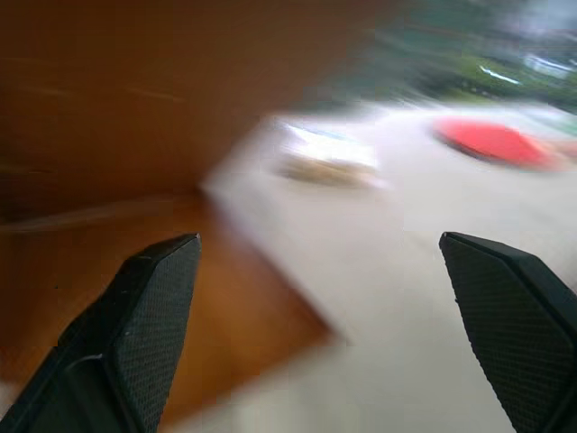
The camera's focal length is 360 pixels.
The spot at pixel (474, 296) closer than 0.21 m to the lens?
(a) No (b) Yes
(b)
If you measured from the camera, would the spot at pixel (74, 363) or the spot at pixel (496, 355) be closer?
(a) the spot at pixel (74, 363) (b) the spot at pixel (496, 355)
(a)
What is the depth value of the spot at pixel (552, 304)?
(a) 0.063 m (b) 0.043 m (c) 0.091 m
(a)
